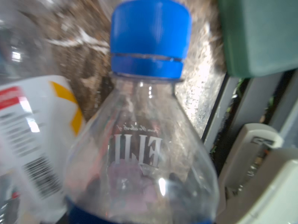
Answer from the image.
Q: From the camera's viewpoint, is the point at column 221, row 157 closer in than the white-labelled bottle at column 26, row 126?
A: No.
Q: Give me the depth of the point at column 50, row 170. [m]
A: 0.08 metres.
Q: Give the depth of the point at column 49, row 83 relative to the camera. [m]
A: 0.09 metres.
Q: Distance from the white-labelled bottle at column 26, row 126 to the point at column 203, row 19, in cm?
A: 15 centimetres.
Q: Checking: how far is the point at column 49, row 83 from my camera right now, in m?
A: 0.09 metres.
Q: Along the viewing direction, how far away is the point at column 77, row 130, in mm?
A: 99 millimetres.
